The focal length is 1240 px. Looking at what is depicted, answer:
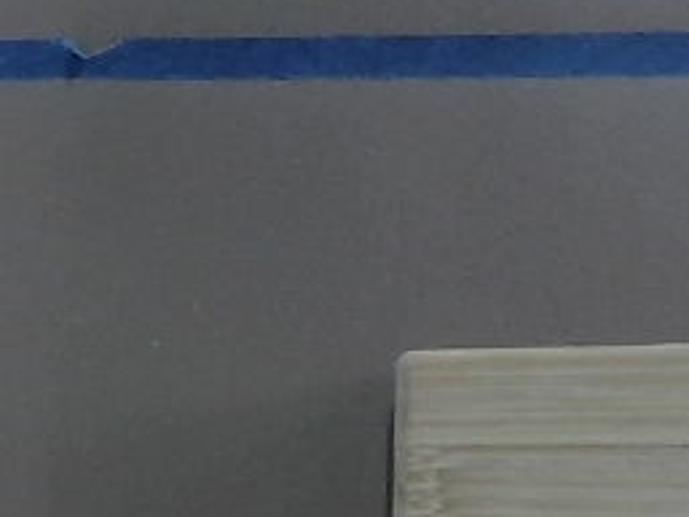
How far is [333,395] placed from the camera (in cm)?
26.3

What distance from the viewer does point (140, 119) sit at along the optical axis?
0.29m

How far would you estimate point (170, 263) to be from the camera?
0.914 ft

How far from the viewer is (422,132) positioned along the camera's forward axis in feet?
0.90

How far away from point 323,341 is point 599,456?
0.219 ft

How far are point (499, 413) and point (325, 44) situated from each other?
97 millimetres

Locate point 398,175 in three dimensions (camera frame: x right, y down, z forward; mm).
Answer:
(12, -18, 272)

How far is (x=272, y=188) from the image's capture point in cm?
27.8

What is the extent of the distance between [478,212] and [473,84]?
29mm

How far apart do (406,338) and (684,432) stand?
0.06m

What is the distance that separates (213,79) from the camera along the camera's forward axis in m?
0.29

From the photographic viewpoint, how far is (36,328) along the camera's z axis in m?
0.28

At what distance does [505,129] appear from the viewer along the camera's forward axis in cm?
27.0

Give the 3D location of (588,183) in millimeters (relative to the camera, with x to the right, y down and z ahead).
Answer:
(52, -16, 263)

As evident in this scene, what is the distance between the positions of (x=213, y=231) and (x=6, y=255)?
1.90 inches

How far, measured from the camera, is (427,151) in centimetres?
27.2

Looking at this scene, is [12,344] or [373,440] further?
[12,344]

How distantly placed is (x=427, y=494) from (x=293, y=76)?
4.03 inches

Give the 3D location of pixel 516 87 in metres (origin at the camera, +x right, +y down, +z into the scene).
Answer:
(0.038, -0.037, 0.272)
